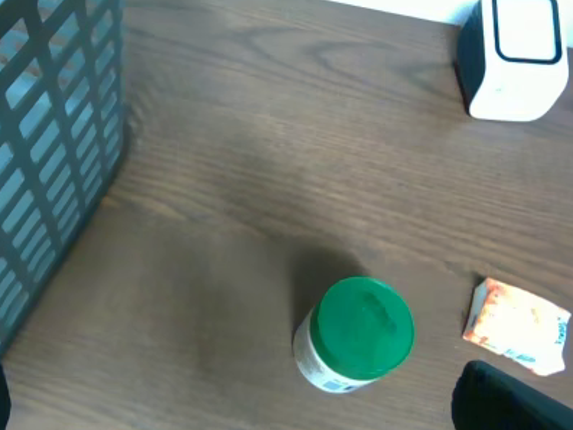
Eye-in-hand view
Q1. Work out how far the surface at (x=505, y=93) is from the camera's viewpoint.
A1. The distance between the lens and the surface at (x=505, y=93) is 51.5 centimetres.

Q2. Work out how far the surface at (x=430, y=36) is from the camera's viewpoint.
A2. The distance between the lens and the surface at (x=430, y=36) is 60.3 centimetres.

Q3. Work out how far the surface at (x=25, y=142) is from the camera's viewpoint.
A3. The distance between the lens and the surface at (x=25, y=142) is 22.6 centimetres.

